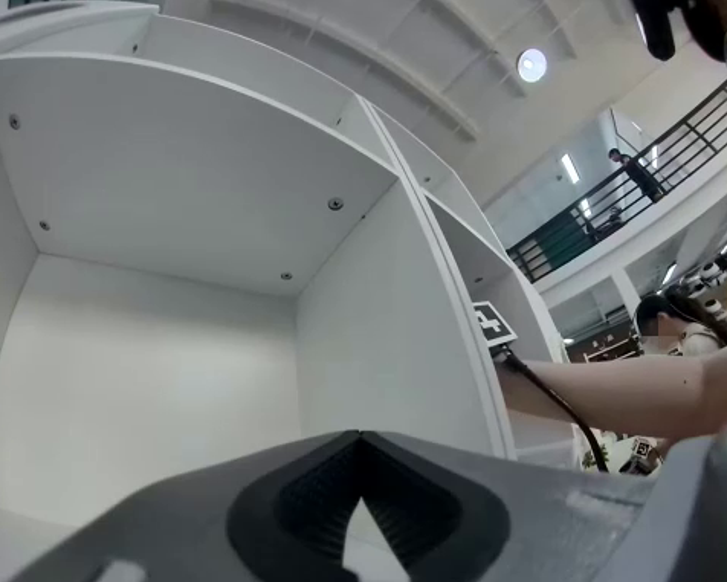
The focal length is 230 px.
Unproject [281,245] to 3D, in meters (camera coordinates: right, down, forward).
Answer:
(-0.091, -0.052, 0.248)

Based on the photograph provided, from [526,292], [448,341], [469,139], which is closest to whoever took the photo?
[448,341]

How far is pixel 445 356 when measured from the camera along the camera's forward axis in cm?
13.1

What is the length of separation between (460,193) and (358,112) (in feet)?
0.95

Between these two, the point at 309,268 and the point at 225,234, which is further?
the point at 309,268

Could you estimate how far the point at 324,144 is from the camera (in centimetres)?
16.7

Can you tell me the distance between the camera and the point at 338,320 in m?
0.23

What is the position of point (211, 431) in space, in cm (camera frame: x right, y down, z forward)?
(-16.7, 15.2, 19.5)

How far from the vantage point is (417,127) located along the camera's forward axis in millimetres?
3571

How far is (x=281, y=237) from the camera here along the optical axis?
0.24m

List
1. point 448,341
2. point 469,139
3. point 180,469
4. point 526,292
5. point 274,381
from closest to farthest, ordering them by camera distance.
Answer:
point 448,341, point 180,469, point 274,381, point 526,292, point 469,139

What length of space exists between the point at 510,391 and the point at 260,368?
30.7cm

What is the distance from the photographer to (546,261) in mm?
3416

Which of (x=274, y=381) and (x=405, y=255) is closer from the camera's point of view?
(x=405, y=255)

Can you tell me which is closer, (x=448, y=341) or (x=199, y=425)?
(x=448, y=341)

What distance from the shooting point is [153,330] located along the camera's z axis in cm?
20.6

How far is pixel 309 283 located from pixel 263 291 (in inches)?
2.71

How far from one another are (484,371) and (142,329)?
0.34 meters

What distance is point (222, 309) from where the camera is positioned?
0.27m

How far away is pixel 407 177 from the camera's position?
215 mm

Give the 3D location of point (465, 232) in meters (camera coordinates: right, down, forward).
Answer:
(0.128, -0.075, 0.278)

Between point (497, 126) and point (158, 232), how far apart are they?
191.67 inches

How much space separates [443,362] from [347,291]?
0.419ft
